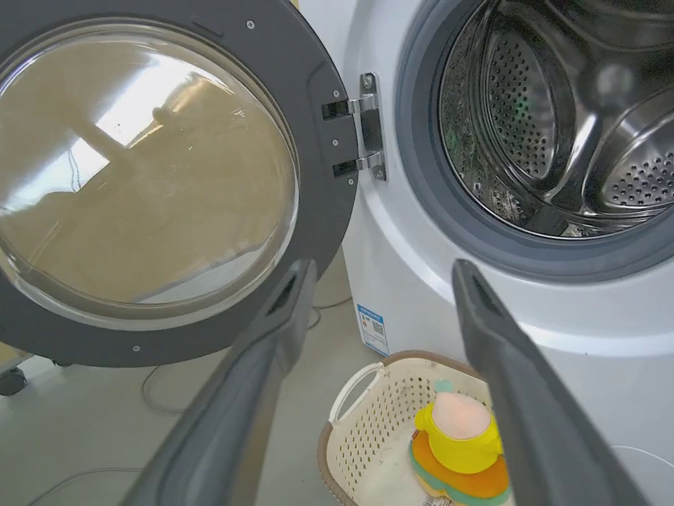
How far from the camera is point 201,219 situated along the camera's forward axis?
390 mm

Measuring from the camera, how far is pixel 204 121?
354mm

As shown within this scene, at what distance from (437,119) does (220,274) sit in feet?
1.10

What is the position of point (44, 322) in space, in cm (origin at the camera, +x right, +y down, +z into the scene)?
(-30.7, 7.3, 38.7)

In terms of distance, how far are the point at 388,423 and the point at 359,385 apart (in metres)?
0.08

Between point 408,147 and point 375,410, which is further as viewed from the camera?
point 375,410

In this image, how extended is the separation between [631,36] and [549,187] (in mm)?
281

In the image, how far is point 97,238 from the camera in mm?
364

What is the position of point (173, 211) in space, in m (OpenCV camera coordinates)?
(-0.168, -0.043, 0.377)

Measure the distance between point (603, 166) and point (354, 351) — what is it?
0.62m

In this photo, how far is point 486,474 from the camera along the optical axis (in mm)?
429

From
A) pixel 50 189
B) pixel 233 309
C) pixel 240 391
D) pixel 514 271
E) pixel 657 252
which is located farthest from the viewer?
pixel 233 309

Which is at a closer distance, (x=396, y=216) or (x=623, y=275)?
(x=623, y=275)

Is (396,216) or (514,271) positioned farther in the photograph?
(396,216)

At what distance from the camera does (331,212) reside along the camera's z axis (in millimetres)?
463

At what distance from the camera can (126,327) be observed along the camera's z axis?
16.46 inches

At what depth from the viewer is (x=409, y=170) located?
17.55 inches

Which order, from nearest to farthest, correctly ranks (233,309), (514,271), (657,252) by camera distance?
(657,252) < (514,271) < (233,309)

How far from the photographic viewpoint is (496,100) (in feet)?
2.21

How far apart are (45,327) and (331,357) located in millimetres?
502

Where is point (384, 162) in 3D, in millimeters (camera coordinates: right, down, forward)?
(66, -124, 469)

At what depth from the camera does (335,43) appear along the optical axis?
0.42 meters

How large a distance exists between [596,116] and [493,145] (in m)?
0.20
